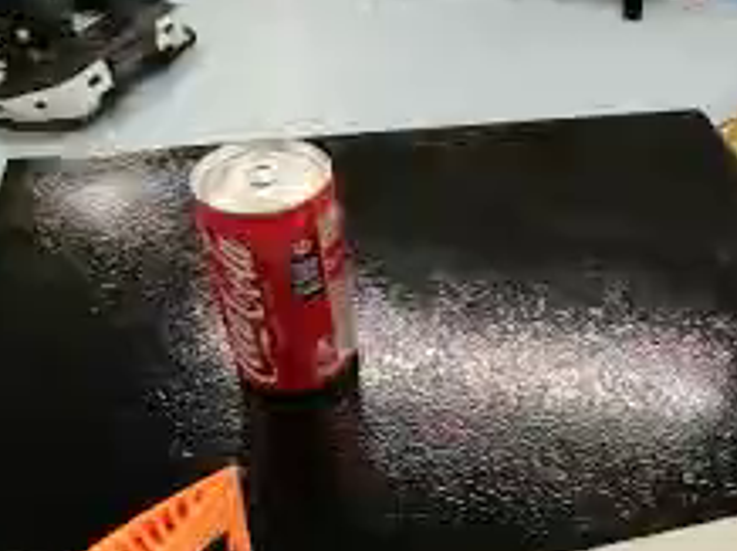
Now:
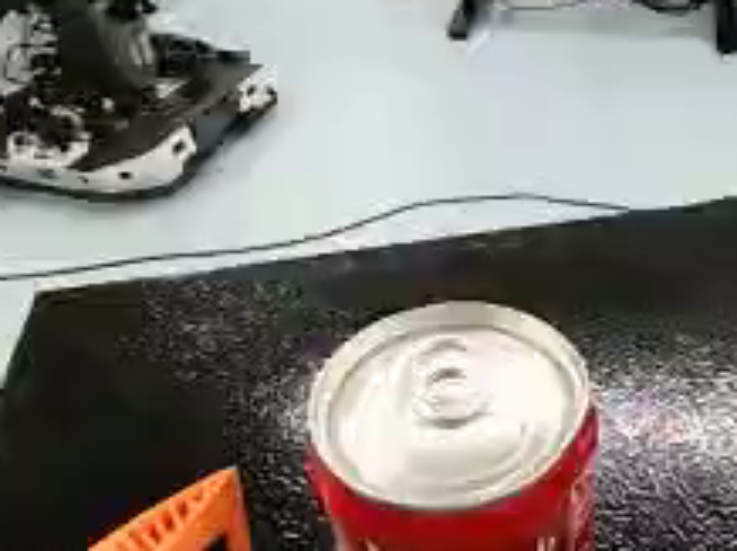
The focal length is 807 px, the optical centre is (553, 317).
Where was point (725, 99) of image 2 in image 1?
[625, 63]
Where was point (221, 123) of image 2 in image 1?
[138, 60]
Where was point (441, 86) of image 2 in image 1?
[357, 36]
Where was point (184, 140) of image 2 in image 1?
[100, 74]
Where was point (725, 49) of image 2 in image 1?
[630, 15]
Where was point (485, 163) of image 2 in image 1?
[395, 111]
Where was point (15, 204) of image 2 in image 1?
out of view
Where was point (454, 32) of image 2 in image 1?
out of view
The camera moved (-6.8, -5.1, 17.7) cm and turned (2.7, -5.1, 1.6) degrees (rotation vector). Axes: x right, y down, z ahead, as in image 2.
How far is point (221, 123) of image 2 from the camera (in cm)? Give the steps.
Match in image 1: (138, 60)
Lens distortion: small
Without the rotation = (138, 60) rotated by (-2.7, 5.1, -1.6) degrees = (224, 121)
Shift in x = 224 - 221 = 3 px, too small to triangulate
Estimated depth: about 200.9 cm
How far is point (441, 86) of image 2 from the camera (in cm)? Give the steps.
Match in image 1: (357, 36)
Lens distortion: small
Without the rotation = (357, 36) rotated by (-2.7, 5.1, -1.6) degrees = (427, 87)
Shift in x = 427 - 441 = -14 px
Pixels from centre = 427 - 553 = -126 px
Depth = (focal length * move right - pixels from centre * move ahead) / shift = (807 * (-6.8) - (-126) * 17.7) / (-14) = (-5487.6 - (-2230.2)) / (-14) = -3257.4 / (-14) = 232.7 cm
